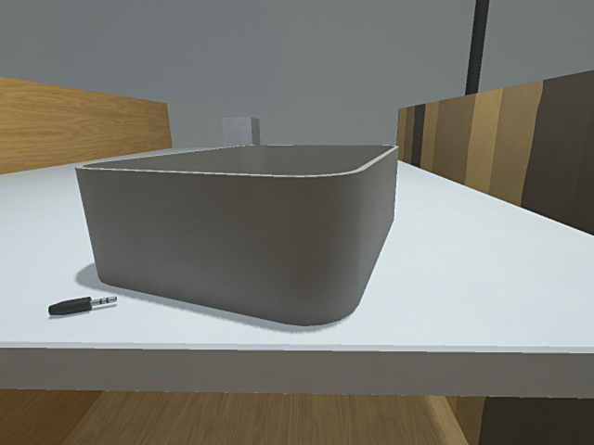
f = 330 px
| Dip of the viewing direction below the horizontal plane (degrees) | 16 |
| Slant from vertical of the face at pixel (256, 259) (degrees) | 0 |
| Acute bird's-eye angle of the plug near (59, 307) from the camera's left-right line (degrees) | 20 |
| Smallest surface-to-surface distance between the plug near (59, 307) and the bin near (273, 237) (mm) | 16 |
